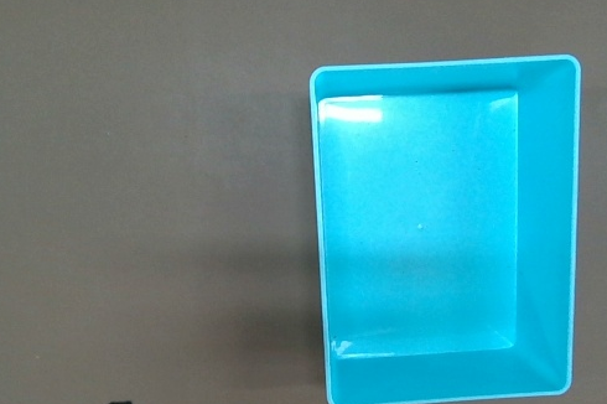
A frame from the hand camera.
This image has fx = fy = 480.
<question>The blue box at (447, 160) less wide than 100 millimetres? Return a boolean.</question>
<answer>False</answer>
<question>What's the camera depth reading for the blue box at (447, 160)? A rough figure will do.</question>
<answer>I'd estimate 529 millimetres.</answer>
